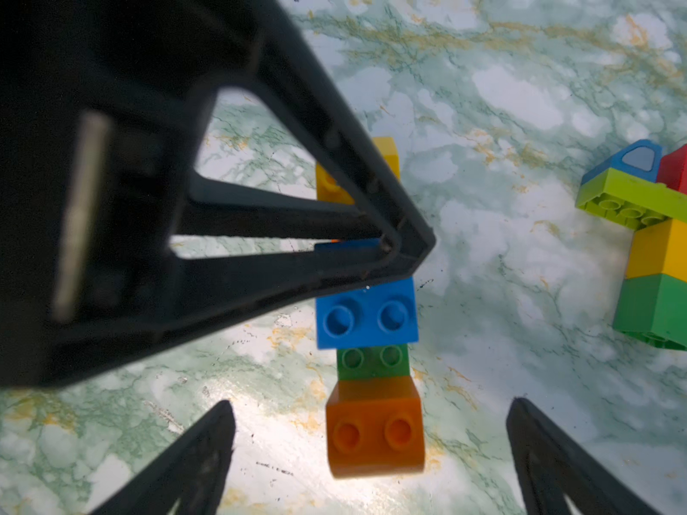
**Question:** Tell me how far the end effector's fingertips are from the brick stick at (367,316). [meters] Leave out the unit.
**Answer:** 0.034

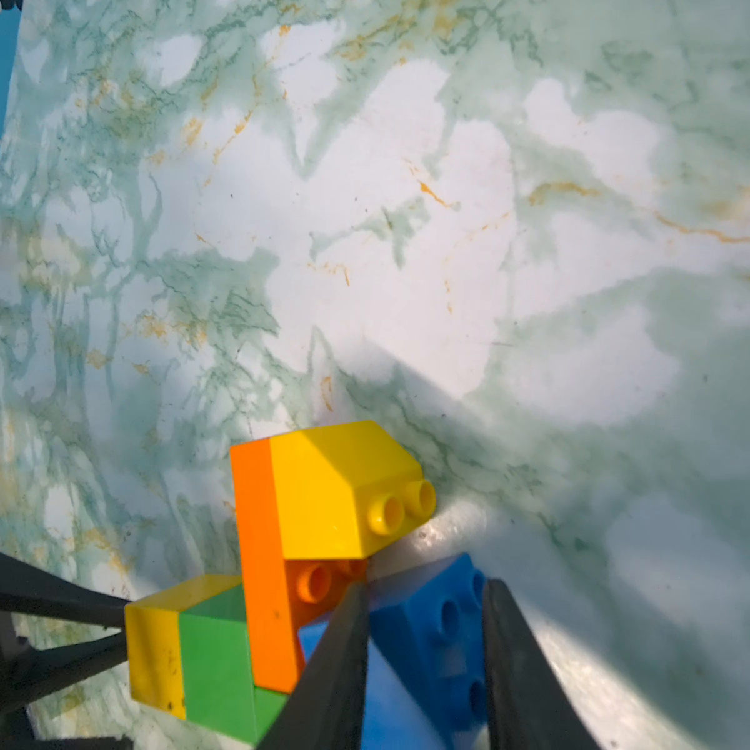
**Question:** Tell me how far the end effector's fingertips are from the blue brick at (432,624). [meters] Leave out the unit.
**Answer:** 0.006

